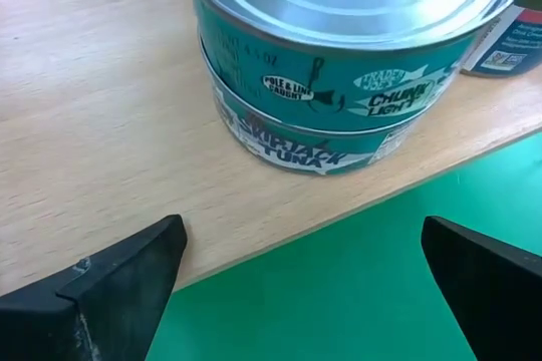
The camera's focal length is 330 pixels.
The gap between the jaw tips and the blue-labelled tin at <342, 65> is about 2 inches.
